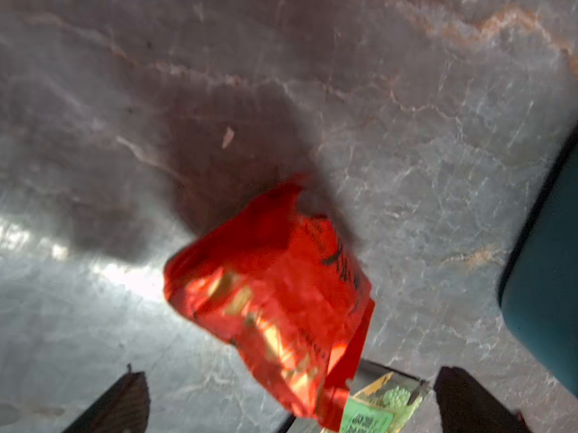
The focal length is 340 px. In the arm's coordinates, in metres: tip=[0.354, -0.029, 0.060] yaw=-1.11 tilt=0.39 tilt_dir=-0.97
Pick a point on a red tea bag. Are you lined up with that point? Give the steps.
Red tea bag: pixel (274, 293)
Going straight down, the gripper lands at: (287, 370)
Offset right in the image ≈ -0.001 m
Offset up in the image ≈ 0.024 m
Image right, in the arm's axes = (cos(yaw), sin(yaw)) = (cos(-1.11), sin(-1.11)) = (0.445, -0.896)
Image up, in the arm's axes = (-sin(yaw), cos(yaw)) = (0.896, 0.445)
Move = offset right · image right + offset up · image up = -0.001 · (0.445, -0.896) + 0.024 · (0.896, 0.445) = (0.021, 0.012) m
Target = tip + move = (0.354, -0.029) + (0.021, 0.012) = (0.375, -0.017) m
Distance to move = √(0.021² + 0.012²) = 0.024 m
Lined up (within 0.02 m)? 0.024 ≥ 0.02, so no
